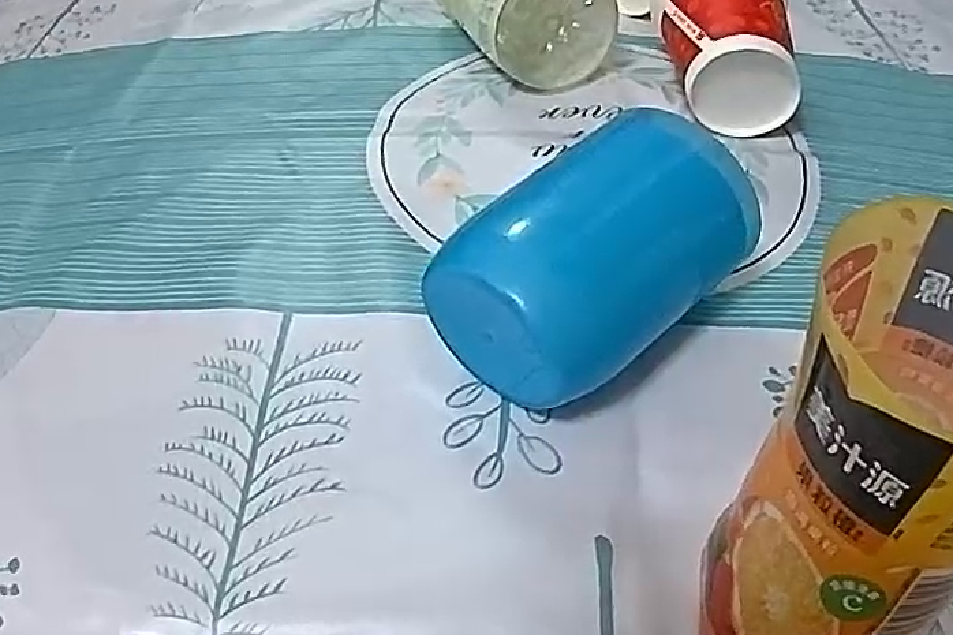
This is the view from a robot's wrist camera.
<question>Hey, how wide's the blue cup located at <570, 273>? Measure in inches. Number only.</question>
<answer>2.5</answer>
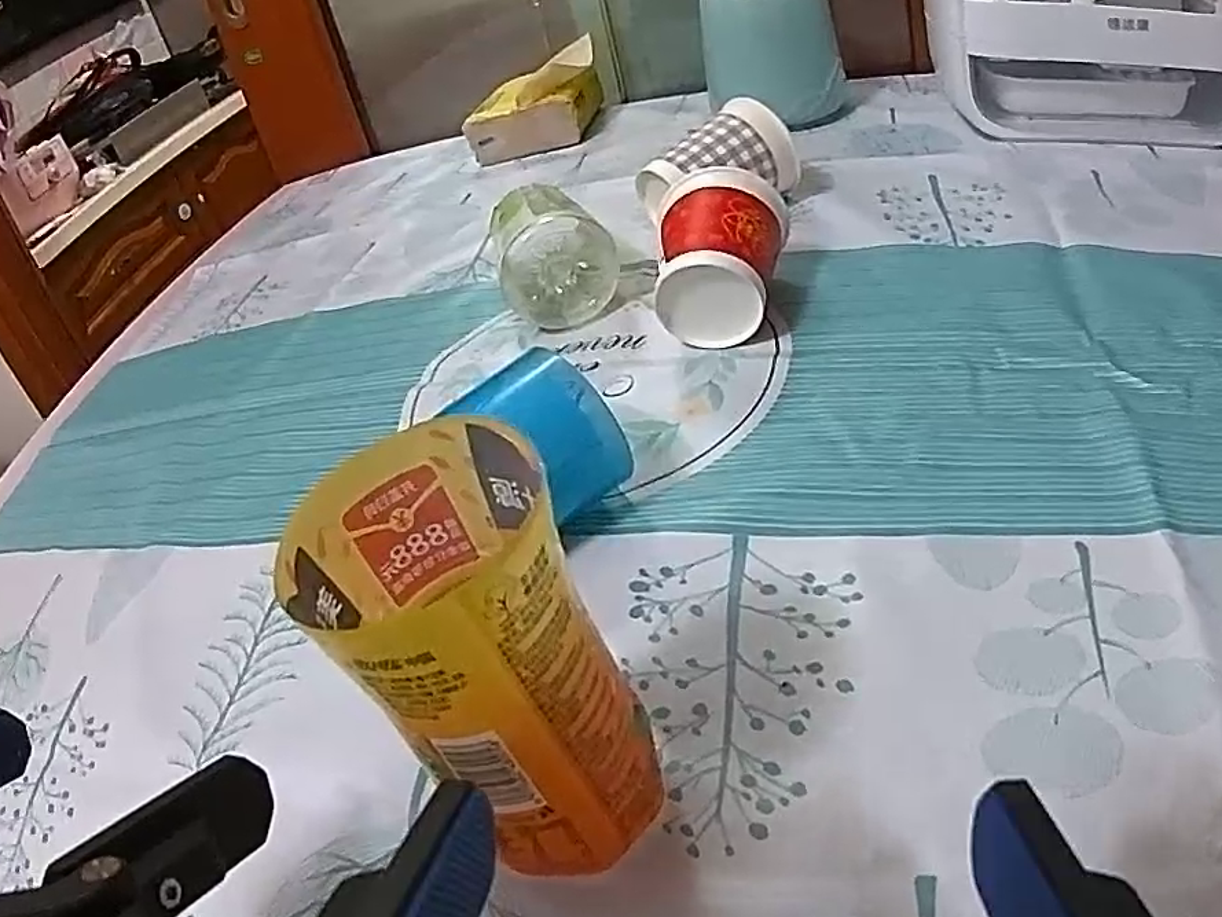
<question>Hey, how wide's the red paper cup located at <718, 216>? Measure in inches. Number only.</question>
<answer>2.1</answer>
